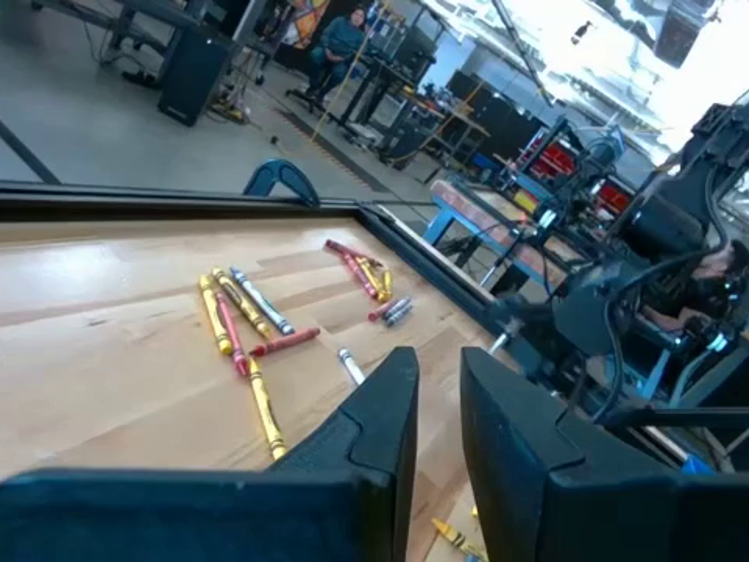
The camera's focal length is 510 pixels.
Operator: Rotate the picture 90 degrees clockwise: which edge, bottom or top, is the yellow crayon located at 203,278 now closer to?
Robot: Top
Operator: Should someone who says the grey crayon located at 259,298 appears right of the gripper in the wrist camera view be corrected?
Robot: Yes
Operator: Suppose the picture is rotated 270 degrees counterclockwise. Is the yellow crayon located at 203,278 then in the bottom or top half?
Robot: Top
Operator: Would the grey crayon located at 259,298 appear on the left or right if this photo were shown unmirrored?
Robot: Left
